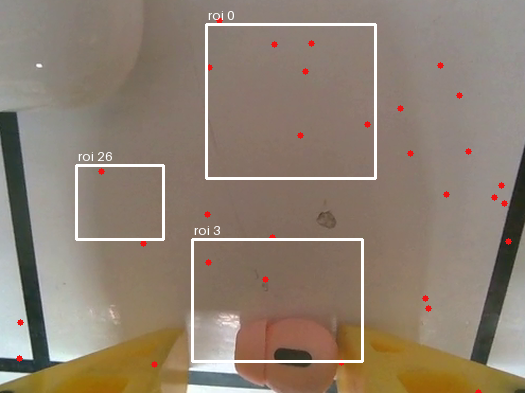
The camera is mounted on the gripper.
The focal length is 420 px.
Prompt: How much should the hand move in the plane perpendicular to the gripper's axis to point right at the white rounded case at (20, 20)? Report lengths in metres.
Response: Left by 0.043 m, up by 0.067 m

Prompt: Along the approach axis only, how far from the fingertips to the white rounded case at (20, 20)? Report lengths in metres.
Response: 0.011 m

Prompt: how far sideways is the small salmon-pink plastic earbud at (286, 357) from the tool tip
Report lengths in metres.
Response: Right by 0.005 m

